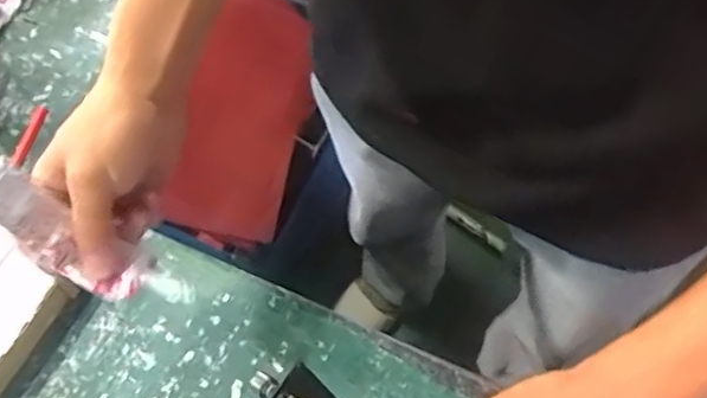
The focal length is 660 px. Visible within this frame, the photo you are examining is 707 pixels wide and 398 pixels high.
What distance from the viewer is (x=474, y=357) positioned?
3.995 ft

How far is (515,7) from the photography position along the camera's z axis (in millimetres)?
352

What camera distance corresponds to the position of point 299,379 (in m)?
0.436

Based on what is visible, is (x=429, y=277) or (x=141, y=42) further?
(x=429, y=277)

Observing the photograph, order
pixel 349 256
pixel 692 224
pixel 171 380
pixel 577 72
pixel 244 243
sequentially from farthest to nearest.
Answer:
pixel 349 256, pixel 244 243, pixel 171 380, pixel 692 224, pixel 577 72

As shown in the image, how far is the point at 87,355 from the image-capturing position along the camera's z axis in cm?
53.6

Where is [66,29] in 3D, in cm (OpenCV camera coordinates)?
(-30.2, -17.9, 69.2)

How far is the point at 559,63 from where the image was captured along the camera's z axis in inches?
14.28

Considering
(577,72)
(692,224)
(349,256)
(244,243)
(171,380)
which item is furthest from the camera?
(349,256)

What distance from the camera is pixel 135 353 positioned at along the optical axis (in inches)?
21.02

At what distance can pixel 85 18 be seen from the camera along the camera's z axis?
2.283 ft

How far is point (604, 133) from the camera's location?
1.204ft

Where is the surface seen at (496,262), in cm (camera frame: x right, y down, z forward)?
(26.8, 11.8, 122.7)

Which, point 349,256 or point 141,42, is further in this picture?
point 349,256

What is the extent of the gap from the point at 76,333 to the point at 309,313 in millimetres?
194

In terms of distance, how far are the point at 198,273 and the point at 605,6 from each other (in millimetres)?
381

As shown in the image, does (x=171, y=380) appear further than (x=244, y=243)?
No

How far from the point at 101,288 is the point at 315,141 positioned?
0.852 meters

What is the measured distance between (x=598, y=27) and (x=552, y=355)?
0.509 meters

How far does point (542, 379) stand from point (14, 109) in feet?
1.822

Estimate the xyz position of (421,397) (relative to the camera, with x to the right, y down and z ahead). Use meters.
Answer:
(0.052, 0.153, 0.507)

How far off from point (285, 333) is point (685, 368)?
0.299m

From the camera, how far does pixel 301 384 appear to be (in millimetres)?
438
